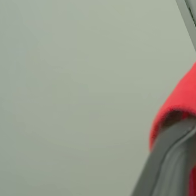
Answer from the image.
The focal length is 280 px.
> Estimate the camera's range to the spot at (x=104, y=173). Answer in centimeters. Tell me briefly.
Estimated at 66.3 cm.
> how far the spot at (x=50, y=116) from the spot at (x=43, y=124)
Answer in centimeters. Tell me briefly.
It's about 1.9 cm.
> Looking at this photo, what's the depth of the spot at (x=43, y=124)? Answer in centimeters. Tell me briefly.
Roughly 60.5 cm from the viewpoint.
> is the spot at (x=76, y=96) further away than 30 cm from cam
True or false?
True
